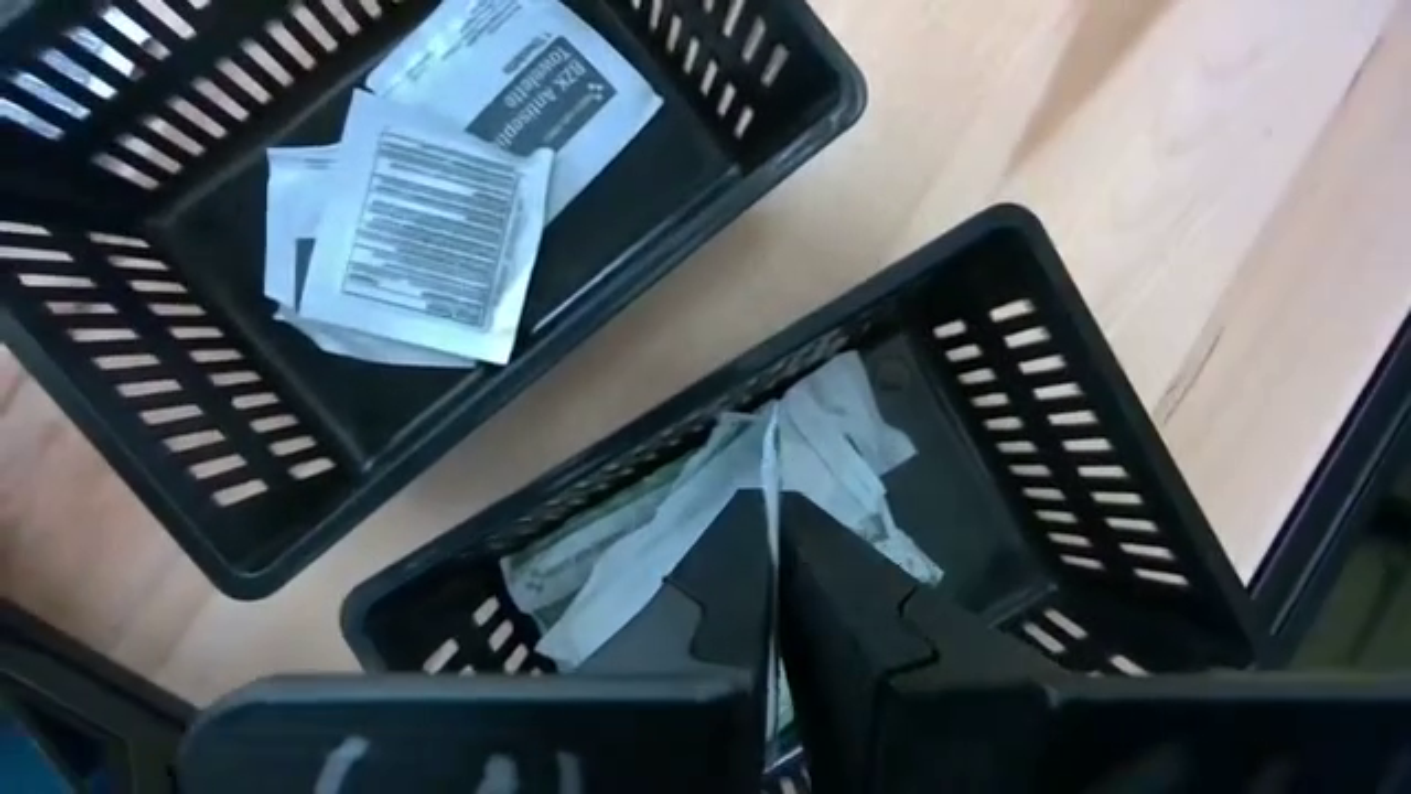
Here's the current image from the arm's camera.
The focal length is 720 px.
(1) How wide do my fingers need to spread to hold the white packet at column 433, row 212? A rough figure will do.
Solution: 51 millimeters
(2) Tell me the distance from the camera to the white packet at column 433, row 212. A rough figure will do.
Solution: 177 millimeters
